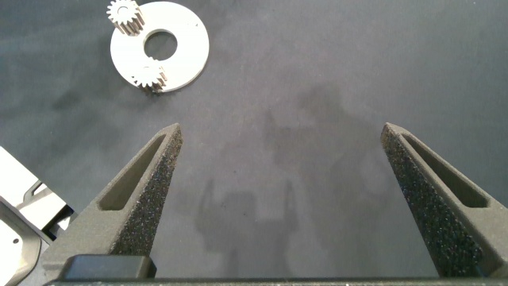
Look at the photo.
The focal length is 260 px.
What's the actual width across the gear at pixel 151,79? [inches]
1.5 inches
